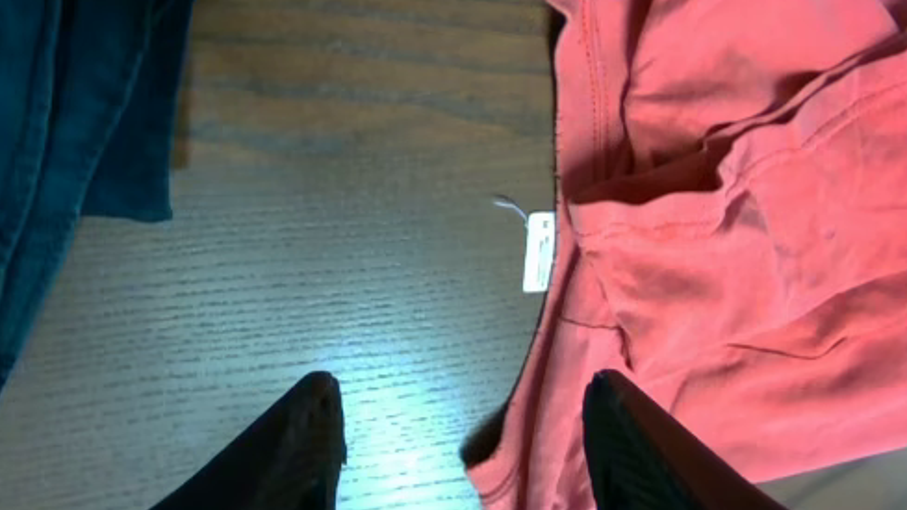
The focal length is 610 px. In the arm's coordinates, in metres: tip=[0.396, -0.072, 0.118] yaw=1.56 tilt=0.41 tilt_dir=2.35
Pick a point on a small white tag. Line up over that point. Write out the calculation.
Small white tag: pixel (540, 223)
Where the gripper would land: (358, 223)
Error right in the image ≈ 0.071 m
Error up in the image ≈ -0.004 m
Image right, in the arm's axes = (cos(yaw), sin(yaw)) = (cos(1.56), sin(1.56)) = (0.011, 1.000)
Image up, in the arm's axes = (-sin(yaw), cos(yaw)) = (-1.000, 0.011)
Move = error right · image right + error up · image up = 0.071 · (0.011, 1.000) + (-0.004) · (-1.000, 0.011) = (0.005, 0.071) m
New position = tip + move = (0.396, -0.072) + (0.005, 0.071) = (0.401, -0.001) m
Length of the move = √(0.005² + 0.071²) = 0.071 m
Lined up before moving (within 0.02 m)? 0.071 ≥ 0.02, so no
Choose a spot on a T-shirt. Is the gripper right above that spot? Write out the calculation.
T-shirt: pixel (804, 277)
Where the gripper would land: (358, 223)
Error right in the image ≈ 0.197 m
Error up in the image ≈ -0.035 m
Image right, in the arm's axes = (cos(yaw), sin(yaw)) = (cos(1.56), sin(1.56)) = (0.011, 1.000)
Image up, in the arm's axes = (-sin(yaw), cos(yaw)) = (-1.000, 0.011)
Move = error right · image right + error up · image up = 0.197 · (0.011, 1.000) + (-0.035) · (-1.000, 0.011) = (0.037, 0.197) m
New position = tip + move = (0.396, -0.072) + (0.037, 0.197) = (0.433, 0.125) m
Length of the move = √(0.037² + 0.197²) = 0.200 m
Lined up (within 0.02 m)? 0.200 ≥ 0.02, so no
